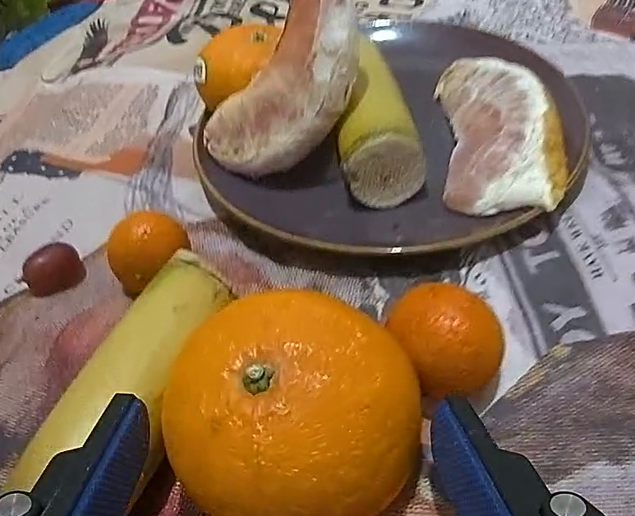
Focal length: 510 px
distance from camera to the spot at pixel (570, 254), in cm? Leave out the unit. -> 17.7
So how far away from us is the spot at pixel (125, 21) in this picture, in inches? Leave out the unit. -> 16.3
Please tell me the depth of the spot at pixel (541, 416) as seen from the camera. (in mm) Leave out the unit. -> 139
